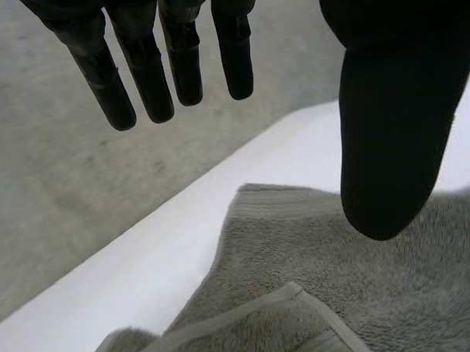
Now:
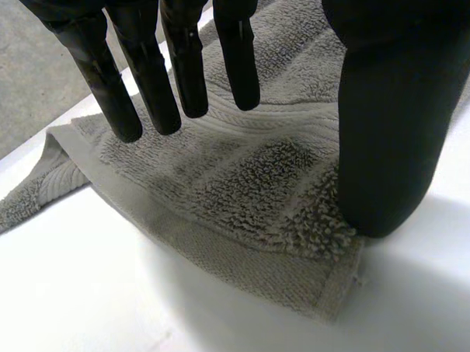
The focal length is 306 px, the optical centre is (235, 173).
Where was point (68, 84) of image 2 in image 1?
[13, 283]
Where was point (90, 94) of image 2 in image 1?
[41, 294]
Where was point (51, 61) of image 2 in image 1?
out of view
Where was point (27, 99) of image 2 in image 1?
out of view
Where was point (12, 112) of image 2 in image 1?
out of view
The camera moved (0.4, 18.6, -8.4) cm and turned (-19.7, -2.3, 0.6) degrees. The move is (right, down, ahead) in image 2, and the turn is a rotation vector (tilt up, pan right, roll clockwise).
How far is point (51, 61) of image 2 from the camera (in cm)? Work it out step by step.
Same point in image 1: out of view, so can't triangulate
Depth ≈ 59.0 cm
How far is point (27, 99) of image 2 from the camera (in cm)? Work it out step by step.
Same point in image 1: out of view, so can't triangulate
Depth ≈ 58.1 cm
